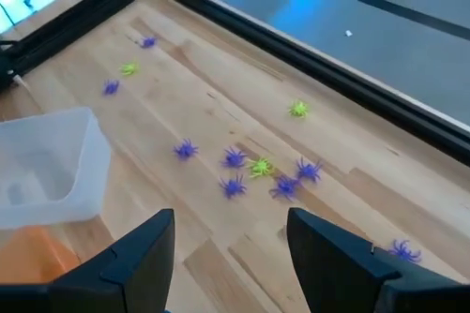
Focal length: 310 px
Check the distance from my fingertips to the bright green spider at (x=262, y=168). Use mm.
244 millimetres
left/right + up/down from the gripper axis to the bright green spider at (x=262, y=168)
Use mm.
52 millimetres right and 66 millimetres down
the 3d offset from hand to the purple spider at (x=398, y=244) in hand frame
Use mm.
164 millimetres right, 106 millimetres down and 138 millimetres forward
